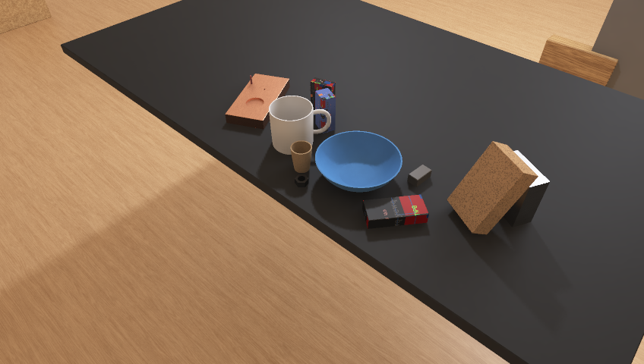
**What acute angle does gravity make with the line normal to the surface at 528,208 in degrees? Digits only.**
90

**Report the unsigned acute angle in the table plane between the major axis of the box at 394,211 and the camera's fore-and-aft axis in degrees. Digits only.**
82

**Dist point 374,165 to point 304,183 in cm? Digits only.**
16.5

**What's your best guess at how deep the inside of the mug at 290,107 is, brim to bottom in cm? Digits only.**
8.8

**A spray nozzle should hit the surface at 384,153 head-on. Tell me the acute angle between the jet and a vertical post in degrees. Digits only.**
51

